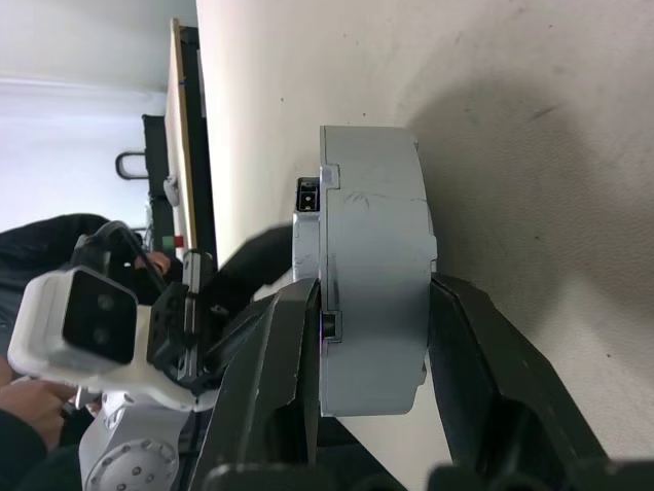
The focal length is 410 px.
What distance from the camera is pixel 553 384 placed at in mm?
64

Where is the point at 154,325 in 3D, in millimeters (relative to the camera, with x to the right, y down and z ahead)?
(-86, 40, 202)

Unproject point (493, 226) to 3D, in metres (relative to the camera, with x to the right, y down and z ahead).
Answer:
(0.047, -0.005, 0.114)

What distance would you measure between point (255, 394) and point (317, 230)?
0.169ft

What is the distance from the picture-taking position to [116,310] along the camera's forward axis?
18.8 centimetres

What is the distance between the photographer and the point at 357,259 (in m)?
0.09

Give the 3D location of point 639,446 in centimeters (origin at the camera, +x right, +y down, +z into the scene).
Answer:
(6.8, 4.4, 8.8)

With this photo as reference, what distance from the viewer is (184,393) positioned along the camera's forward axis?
0.21 meters

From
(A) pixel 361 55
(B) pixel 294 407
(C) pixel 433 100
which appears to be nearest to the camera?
(B) pixel 294 407

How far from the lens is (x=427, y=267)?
93 millimetres

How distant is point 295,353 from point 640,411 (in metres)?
0.08

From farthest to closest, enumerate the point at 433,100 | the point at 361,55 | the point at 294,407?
the point at 361,55, the point at 433,100, the point at 294,407

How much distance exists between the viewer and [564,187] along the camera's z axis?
95 millimetres

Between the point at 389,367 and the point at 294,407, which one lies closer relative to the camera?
the point at 294,407

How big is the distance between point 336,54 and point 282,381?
0.17 meters

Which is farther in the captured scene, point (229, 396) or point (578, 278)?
point (578, 278)

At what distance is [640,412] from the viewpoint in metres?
0.09

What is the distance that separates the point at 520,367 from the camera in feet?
0.21

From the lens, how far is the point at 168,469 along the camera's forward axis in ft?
0.86

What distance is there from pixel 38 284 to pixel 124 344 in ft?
0.14

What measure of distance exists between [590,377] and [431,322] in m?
0.04

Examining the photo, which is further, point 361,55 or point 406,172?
point 361,55

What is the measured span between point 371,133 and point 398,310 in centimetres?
4.8
